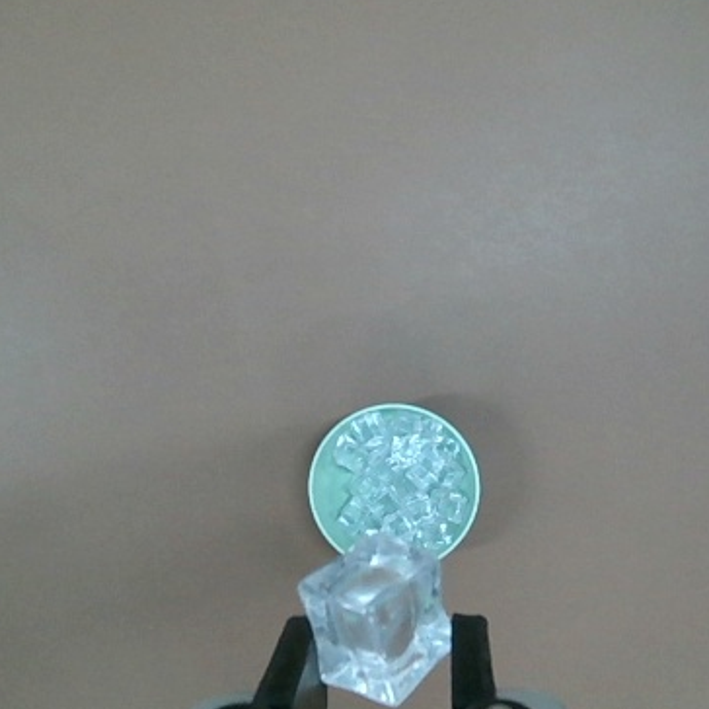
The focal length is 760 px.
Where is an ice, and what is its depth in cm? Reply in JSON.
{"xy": [376, 612], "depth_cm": 15.6}
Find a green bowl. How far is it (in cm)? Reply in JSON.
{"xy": [328, 478], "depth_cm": 60.1}
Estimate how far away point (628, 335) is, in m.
0.626
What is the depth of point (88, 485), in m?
0.644
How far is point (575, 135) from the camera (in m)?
0.609
